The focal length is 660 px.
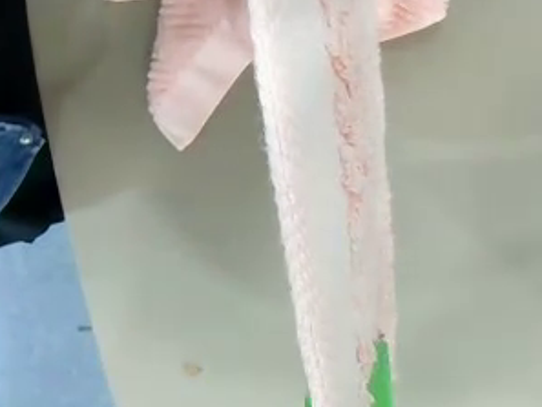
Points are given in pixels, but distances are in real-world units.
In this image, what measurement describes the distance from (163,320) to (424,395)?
0.255 metres

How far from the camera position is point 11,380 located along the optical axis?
6.354 ft

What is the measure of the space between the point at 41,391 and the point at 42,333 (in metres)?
0.217

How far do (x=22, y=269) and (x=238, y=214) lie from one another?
1404mm

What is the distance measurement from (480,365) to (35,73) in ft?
1.608

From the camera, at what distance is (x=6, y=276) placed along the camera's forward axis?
5.962 ft

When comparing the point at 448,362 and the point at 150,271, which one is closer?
the point at 448,362

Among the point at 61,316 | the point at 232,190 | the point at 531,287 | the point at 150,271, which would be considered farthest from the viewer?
the point at 61,316

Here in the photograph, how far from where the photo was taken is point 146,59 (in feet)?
1.842

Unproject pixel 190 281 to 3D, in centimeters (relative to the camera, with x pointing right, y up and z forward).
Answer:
(-7.5, -7.2, 60.7)

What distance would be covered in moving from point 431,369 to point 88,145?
1.221 ft

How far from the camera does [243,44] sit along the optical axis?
0.532 meters

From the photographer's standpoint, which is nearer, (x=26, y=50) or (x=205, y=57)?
(x=205, y=57)

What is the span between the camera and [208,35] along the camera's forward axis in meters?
0.538

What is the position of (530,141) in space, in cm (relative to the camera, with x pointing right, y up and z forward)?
(20.0, 4.9, 48.5)

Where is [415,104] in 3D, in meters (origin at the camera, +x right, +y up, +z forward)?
(0.112, 0.077, 0.504)

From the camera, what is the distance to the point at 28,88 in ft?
1.939

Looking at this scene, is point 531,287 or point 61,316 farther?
point 61,316

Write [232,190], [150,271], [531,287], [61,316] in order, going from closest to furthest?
[531,287], [232,190], [150,271], [61,316]

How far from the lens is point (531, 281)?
0.514m

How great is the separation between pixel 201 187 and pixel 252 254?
7.4cm

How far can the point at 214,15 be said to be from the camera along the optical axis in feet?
1.746

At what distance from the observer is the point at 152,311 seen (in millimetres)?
629
